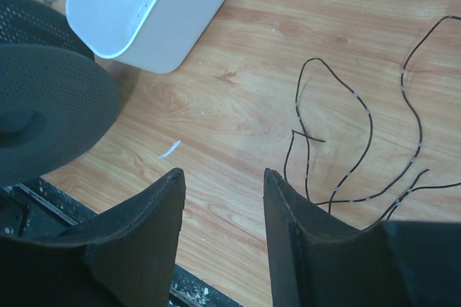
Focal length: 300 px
With the picture turned half a revolution, where would the small whitish scrap near (x=175, y=145) lie relative to the gripper, right or left? right
If the gripper must move toward the dark perforated spool near (x=21, y=67), should it shift left or right in the camera image? left
To make the dark perforated spool near (x=21, y=67) bump the small whitish scrap near (x=175, y=145) by a sideways shove, should the shove go leftward or rightward, as the camera sees it? rightward
